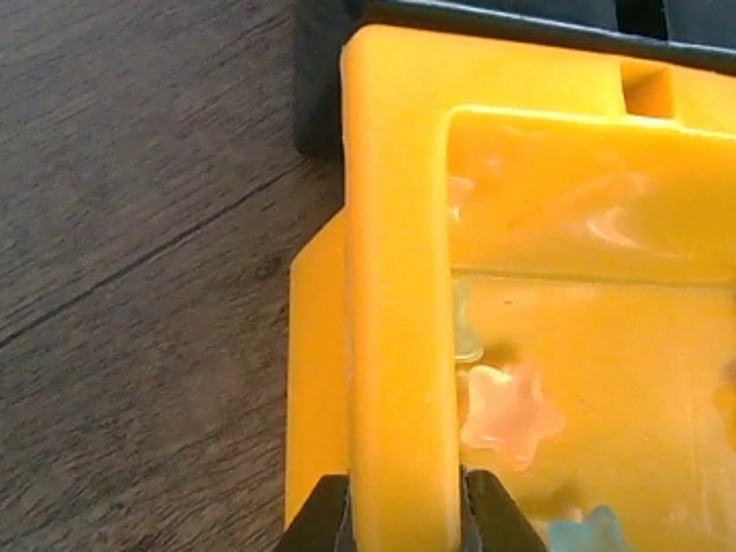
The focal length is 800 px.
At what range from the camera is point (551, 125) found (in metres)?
0.086

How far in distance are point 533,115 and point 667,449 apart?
0.107 metres

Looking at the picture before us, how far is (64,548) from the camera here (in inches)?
5.40

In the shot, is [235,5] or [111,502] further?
[235,5]

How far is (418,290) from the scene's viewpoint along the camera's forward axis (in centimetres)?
7.8

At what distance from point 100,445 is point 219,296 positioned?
3.3cm

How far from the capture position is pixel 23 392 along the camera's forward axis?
14.0 cm

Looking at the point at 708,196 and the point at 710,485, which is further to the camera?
the point at 710,485

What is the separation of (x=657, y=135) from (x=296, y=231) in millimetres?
84

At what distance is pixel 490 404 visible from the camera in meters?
0.153

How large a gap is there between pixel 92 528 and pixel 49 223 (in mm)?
54

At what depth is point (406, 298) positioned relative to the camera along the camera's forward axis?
78 millimetres

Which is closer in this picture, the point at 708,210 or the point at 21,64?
the point at 708,210

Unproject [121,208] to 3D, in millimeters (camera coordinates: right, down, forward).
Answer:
(-46, -13, 150)

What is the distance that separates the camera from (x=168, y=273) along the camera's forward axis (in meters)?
0.150

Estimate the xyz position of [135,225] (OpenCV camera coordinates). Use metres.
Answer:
(-0.043, -0.010, 0.150)

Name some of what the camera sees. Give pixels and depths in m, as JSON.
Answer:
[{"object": "yellow bin", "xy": [620, 192], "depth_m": 0.109}]

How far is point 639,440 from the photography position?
0.164 metres
